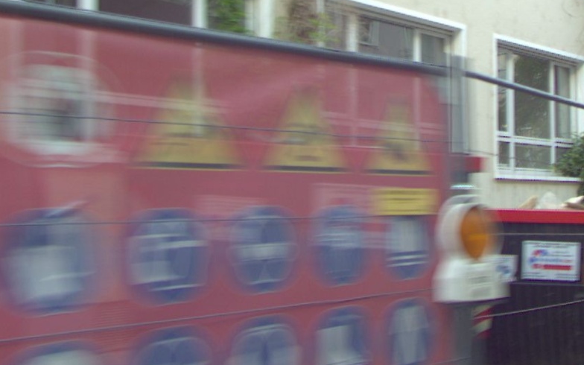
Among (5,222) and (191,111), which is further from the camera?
(191,111)

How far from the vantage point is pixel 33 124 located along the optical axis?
1.80m

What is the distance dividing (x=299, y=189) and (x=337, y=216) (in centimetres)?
16

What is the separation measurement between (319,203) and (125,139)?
655 mm

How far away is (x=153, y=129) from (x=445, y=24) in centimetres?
936

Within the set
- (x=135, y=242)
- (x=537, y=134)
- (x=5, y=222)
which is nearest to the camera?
(x=5, y=222)

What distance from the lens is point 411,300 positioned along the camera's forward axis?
1009 cm

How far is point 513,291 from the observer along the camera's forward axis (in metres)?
6.07

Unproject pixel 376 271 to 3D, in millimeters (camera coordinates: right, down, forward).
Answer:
(1091, 1097, 9485)

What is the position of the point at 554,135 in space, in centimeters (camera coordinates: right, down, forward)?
(454, -78, 1275)

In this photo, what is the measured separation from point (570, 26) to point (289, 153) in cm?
1178

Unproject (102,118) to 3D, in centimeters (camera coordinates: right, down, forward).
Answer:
(-48, -15, 187)

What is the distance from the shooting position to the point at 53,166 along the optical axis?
1787 mm

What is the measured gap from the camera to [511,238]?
5.98 metres

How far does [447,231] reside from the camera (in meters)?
3.03

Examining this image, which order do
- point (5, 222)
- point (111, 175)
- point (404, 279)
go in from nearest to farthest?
point (5, 222), point (111, 175), point (404, 279)

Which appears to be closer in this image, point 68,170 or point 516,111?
point 68,170

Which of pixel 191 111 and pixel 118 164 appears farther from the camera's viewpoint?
pixel 191 111

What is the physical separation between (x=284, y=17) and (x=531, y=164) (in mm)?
7771

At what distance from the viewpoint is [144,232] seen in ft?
11.9

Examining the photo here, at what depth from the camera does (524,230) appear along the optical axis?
5.96m

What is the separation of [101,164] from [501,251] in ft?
15.6

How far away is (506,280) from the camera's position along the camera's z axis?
19.6 feet
